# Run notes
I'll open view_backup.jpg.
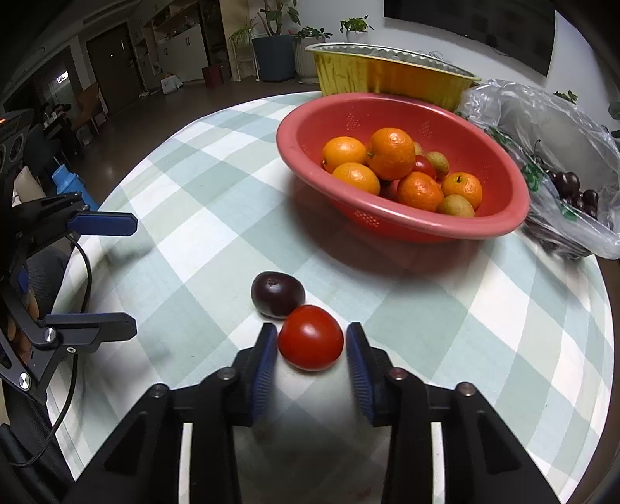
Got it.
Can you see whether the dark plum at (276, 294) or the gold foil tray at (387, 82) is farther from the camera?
gold foil tray
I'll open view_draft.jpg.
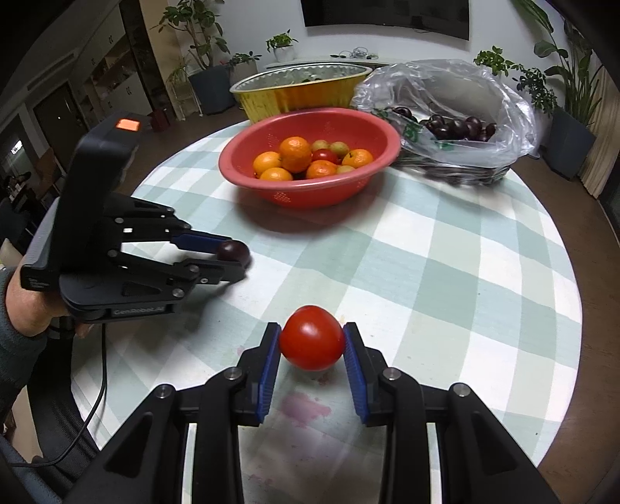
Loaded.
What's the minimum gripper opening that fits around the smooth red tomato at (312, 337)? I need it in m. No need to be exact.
0.03
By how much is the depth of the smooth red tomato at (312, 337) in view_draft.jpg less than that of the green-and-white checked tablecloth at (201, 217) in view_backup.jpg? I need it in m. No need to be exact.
0.08
